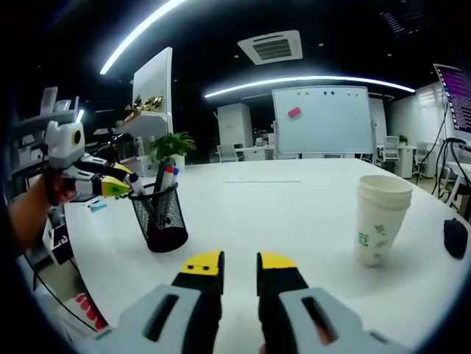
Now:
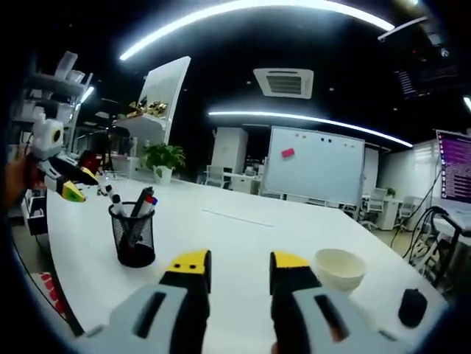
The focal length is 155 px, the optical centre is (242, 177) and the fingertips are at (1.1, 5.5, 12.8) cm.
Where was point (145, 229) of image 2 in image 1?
[172, 207]
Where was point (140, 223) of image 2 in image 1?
[164, 197]
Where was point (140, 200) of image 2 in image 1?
[159, 174]
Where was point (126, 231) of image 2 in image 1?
[152, 213]
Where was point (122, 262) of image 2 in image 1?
[153, 250]
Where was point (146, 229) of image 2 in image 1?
[173, 207]
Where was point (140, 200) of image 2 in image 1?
[160, 174]
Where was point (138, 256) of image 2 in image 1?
[169, 239]
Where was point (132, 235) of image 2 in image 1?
[159, 214]
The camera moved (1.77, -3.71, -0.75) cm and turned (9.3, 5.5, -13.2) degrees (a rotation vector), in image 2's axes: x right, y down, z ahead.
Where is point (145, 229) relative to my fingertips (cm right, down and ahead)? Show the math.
Same point in image 1: (172, 207)
Lens distortion: too large to triangulate
Estimated depth ~ 20.8 cm
Right of the camera ~ -16.0 cm
Down from the camera ~ 8.5 cm
From the fingertips = (right, down, depth) - fingertips = (-16.0, 8.5, 20.8) - (1.1, 5.5, 12.8) = (-17.1, 3.0, 8.0) cm
If I closed now, would that point be between the fingertips? no
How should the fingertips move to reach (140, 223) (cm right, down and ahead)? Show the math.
Same point in image 1: (164, 197)
Lens distortion: too large to triangulate
Estimated depth ~ 19.4 cm
Right of the camera ~ -15.8 cm
Down from the camera ~ 7.0 cm
From the fingertips = (right, down, depth) - fingertips = (-15.8, 7.0, 19.4) - (1.1, 5.5, 12.8) = (-16.9, 1.5, 6.6) cm
If I closed now, would that point be between the fingertips? no
